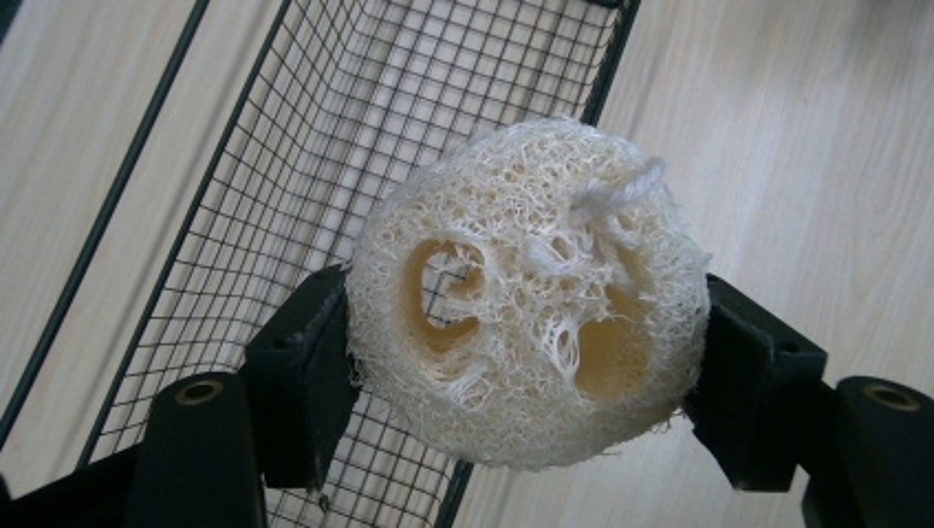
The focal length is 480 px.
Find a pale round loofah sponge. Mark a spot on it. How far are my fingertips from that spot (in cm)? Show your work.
Where the fingertips would meet: pixel (507, 296), depth ≈ 11.4 cm
Pale round loofah sponge: pixel (558, 366), depth ≈ 7.8 cm
Forward = object depth - fingertip depth = 7.8 - 11.4 = -3.6 cm
Right of the fingertips ≈ 0.5 cm
Down from the fingertips ≈ 0.9 cm
Distance = sqrt(forward^2 + right^2 + down^2) = sqrt((-3.6)^2 + 0.5^2 + 0.9^2) = 3.7 cm
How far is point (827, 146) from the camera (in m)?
0.275
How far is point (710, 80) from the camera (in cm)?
28.1
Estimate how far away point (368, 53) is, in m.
0.286
